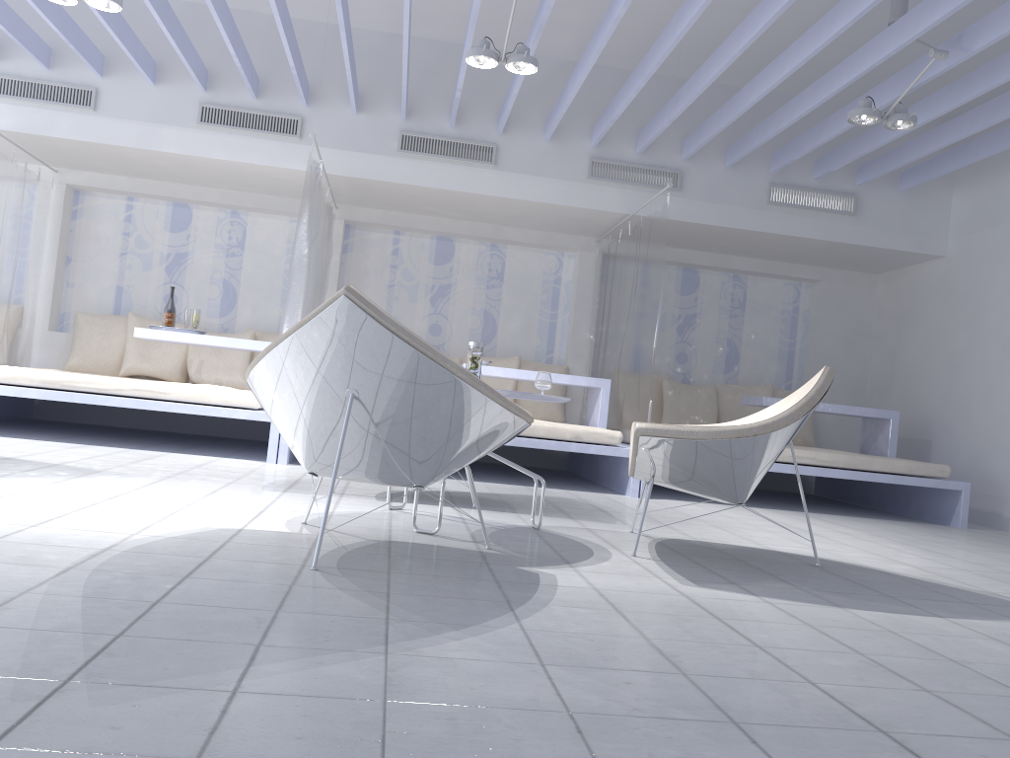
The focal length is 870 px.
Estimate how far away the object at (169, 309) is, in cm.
609.5
